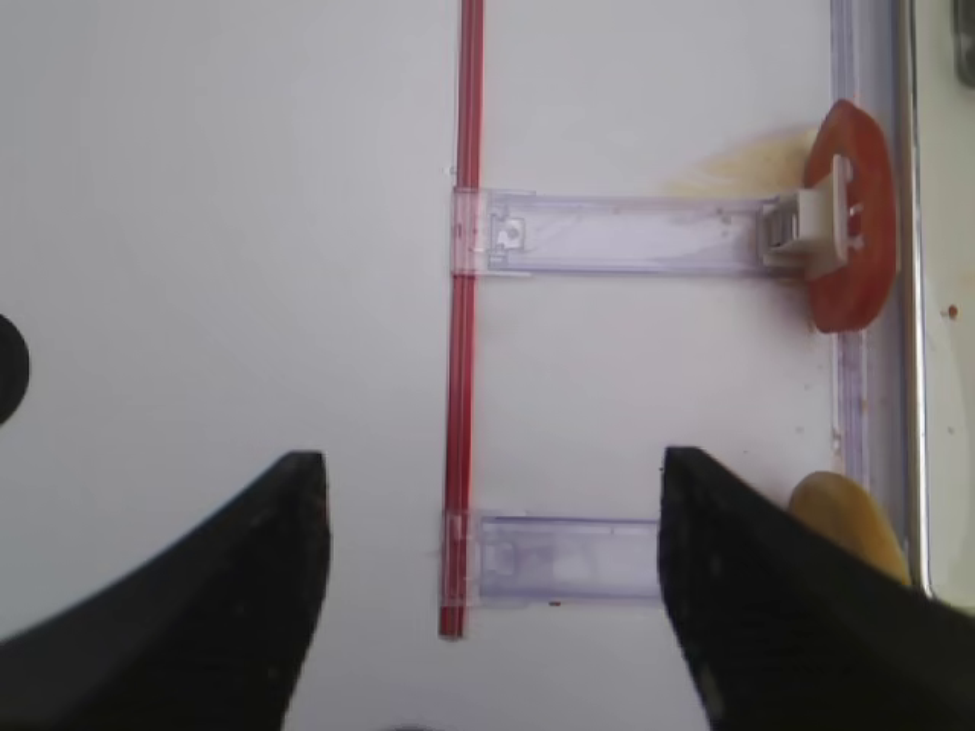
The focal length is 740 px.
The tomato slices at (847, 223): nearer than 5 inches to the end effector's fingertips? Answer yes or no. No
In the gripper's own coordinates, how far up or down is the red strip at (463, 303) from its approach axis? Down by 1.5 inches
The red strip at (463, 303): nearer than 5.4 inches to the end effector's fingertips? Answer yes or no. No
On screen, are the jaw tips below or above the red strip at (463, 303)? Below
